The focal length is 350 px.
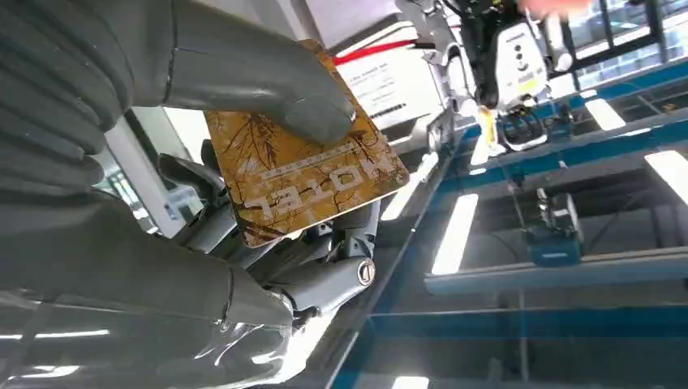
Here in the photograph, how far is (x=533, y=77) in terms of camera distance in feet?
5.59

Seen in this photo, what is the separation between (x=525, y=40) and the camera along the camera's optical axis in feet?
5.46

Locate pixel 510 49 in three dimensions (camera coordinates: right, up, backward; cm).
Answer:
(79.4, 70.5, -166.7)

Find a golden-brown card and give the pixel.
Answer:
(302,181)

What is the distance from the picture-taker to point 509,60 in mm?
1678

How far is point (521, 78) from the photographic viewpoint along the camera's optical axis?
66.97 inches

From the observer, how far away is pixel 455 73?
70.46 inches

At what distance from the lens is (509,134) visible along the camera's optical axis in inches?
75.67

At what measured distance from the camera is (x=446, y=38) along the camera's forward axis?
1738 mm

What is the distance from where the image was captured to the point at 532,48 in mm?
1673
